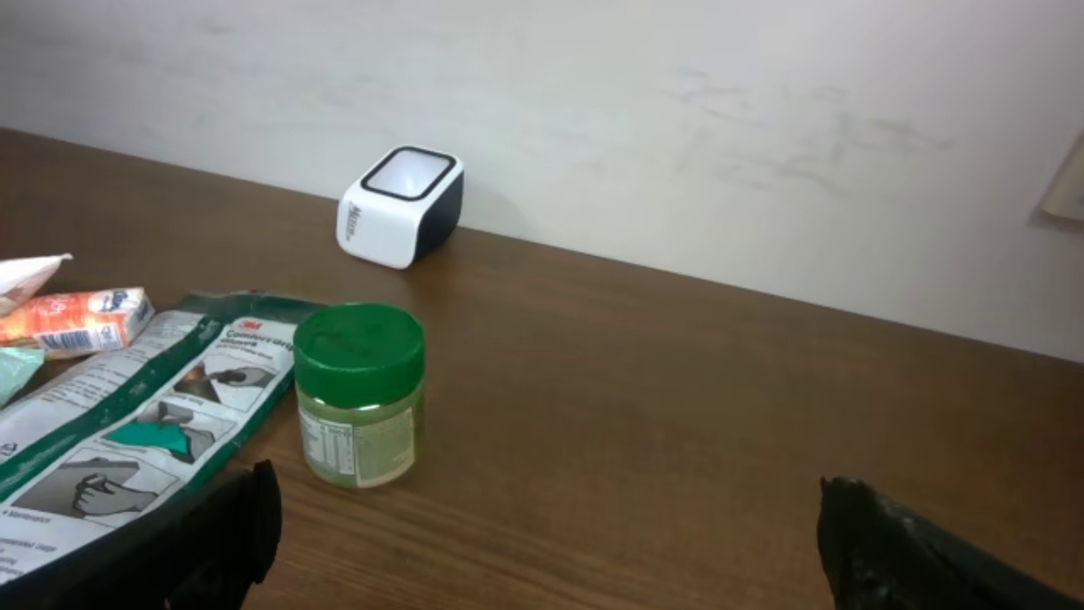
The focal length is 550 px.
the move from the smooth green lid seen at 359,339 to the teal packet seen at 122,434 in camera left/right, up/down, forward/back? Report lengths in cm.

Left 13 centimeters; down 5 centimeters; forward 1 centimeter

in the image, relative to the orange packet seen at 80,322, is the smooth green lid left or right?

Right

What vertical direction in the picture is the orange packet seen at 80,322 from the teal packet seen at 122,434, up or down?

Up

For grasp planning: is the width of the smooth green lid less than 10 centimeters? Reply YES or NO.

YES

